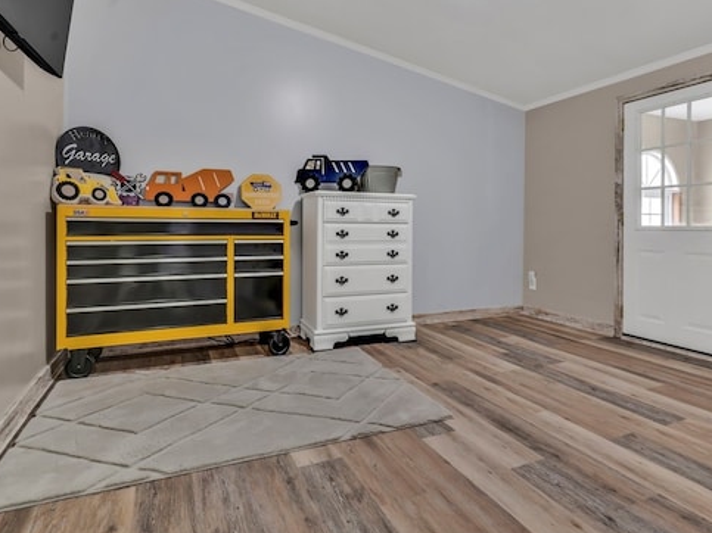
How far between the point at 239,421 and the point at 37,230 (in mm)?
1349

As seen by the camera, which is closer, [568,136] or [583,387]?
[583,387]

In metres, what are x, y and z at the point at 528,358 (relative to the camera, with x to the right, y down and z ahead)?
(1.04, 0.55, 2.62)

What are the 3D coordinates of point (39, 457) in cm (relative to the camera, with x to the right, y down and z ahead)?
(-103, 62, 159)

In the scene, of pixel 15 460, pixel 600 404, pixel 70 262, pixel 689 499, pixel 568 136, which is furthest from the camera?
pixel 568 136

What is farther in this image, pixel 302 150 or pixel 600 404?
pixel 302 150

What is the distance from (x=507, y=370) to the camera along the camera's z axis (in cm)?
241

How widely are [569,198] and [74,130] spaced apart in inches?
137

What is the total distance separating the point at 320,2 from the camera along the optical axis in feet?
9.51

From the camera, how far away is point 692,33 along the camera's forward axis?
2.39 meters

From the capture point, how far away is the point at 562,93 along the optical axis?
351 cm

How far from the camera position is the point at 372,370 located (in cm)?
245

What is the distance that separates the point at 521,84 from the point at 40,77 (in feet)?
10.5

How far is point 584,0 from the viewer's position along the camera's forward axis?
2367mm

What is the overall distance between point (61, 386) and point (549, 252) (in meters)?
3.46

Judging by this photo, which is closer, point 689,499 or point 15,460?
point 689,499

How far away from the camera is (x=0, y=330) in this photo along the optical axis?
5.59ft

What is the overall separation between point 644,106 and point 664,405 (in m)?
2.10

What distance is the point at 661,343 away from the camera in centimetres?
284

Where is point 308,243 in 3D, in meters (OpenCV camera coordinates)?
(-0.31, -0.16, 3.08)

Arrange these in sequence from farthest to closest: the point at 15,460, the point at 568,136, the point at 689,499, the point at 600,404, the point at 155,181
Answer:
the point at 568,136 → the point at 155,181 → the point at 600,404 → the point at 15,460 → the point at 689,499

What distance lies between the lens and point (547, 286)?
3.75 m

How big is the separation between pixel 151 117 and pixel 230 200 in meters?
0.73
